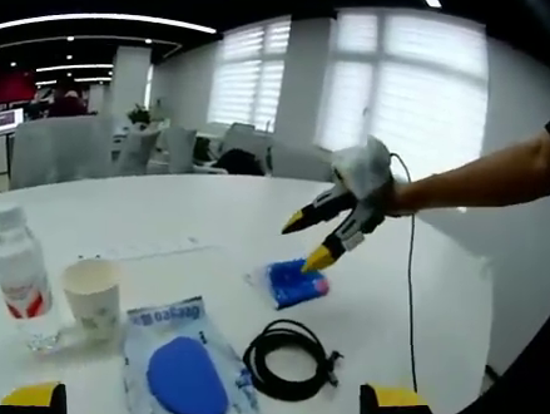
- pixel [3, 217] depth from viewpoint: 13.8 centimeters.
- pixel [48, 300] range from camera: 18.6 centimeters.
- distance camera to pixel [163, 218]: 61.7 centimeters.
